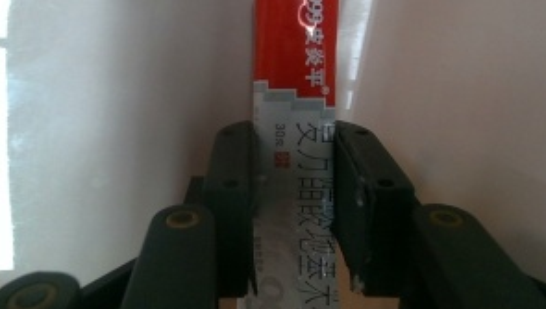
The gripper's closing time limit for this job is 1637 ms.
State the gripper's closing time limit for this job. 1637 ms
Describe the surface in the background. A plain, pale, slightly shiny surface
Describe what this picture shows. A black two-fingered gripper is closed around a narrow red and silver-grey package printed with Chinese characters, against a pale background.
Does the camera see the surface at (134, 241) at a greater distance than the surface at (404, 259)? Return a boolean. true
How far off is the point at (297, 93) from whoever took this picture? ~9.4 centimetres
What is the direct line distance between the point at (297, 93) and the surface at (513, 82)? ~4.5 centimetres
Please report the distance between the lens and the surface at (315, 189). ~9.6 centimetres
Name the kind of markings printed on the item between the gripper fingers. Chinese characters and numbers
